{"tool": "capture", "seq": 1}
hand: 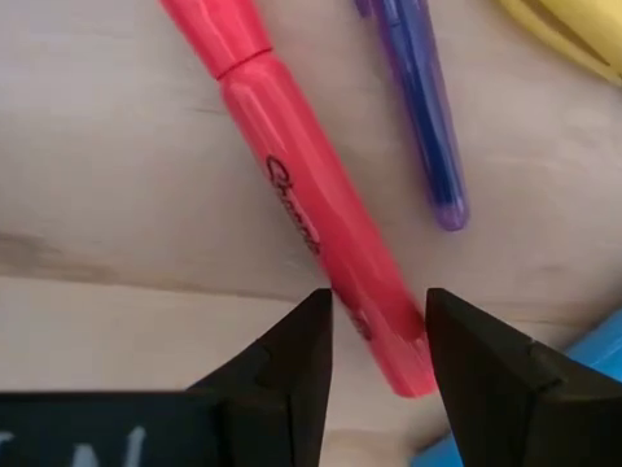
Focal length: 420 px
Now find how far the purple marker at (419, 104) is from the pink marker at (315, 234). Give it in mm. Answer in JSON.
{"result_mm": 40}
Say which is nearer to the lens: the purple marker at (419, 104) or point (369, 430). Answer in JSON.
{"result": "purple marker at (419, 104)"}
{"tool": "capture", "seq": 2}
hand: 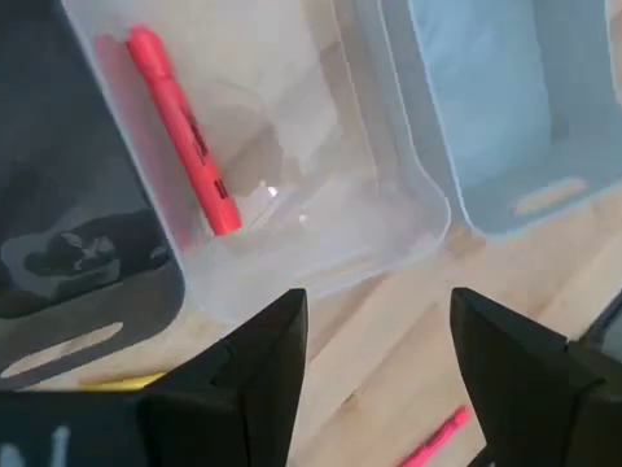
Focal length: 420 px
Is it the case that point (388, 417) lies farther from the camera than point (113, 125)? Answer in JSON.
{"result": true}
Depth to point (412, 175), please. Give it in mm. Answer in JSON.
{"result_mm": 254}
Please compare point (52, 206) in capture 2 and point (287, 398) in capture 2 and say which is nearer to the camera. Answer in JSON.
{"result": "point (287, 398) in capture 2"}
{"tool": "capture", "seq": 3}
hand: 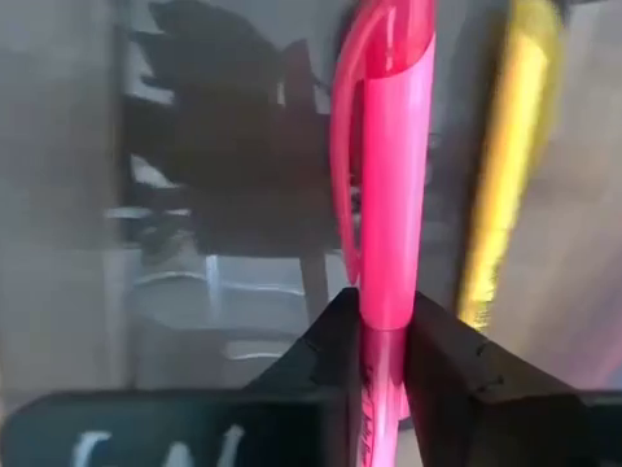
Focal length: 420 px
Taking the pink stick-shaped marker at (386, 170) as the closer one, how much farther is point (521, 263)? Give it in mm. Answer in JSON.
{"result_mm": 82}
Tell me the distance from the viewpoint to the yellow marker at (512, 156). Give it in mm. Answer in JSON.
{"result_mm": 117}
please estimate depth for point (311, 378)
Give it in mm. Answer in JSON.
{"result_mm": 62}
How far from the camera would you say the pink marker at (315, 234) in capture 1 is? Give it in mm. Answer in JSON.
{"result_mm": 102}
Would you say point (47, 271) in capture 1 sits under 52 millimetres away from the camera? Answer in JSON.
{"result": false}
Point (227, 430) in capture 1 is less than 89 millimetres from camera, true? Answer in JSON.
{"result": true}
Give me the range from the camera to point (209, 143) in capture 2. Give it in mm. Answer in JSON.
{"result_mm": 263}
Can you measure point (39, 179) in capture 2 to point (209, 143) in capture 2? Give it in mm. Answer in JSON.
{"result_mm": 96}
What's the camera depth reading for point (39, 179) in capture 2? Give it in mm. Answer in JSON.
{"result_mm": 249}
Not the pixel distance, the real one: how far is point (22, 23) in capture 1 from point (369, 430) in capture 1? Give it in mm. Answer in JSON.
{"result_mm": 151}
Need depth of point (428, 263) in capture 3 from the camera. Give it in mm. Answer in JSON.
{"result_mm": 143}
